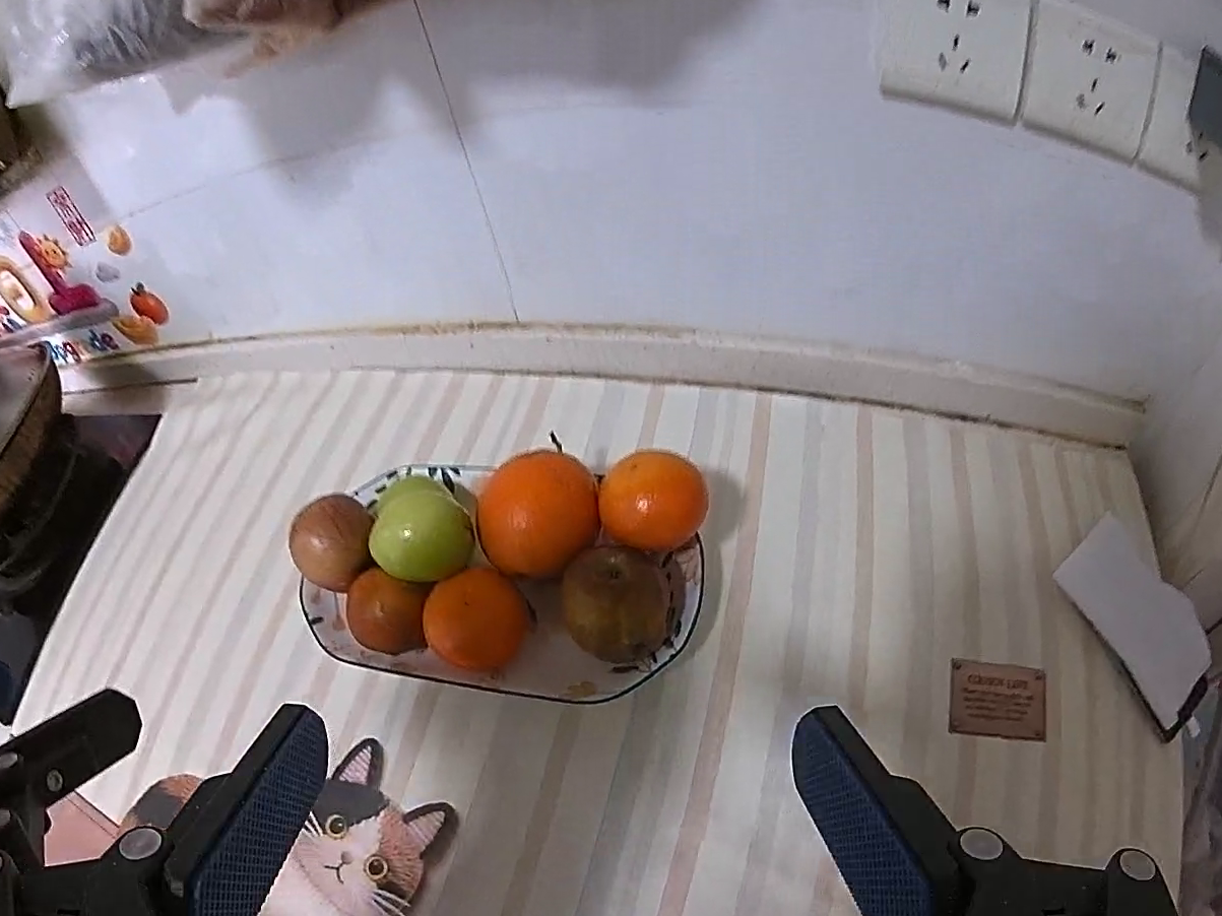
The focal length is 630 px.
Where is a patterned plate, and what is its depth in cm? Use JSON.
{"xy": [668, 662], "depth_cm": 34.1}
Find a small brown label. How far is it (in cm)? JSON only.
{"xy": [995, 701], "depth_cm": 30.9}
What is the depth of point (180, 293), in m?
0.540
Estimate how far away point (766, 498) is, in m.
0.417
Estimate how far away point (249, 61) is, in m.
0.268
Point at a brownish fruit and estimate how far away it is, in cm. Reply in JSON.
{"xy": [614, 604], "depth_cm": 33.1}
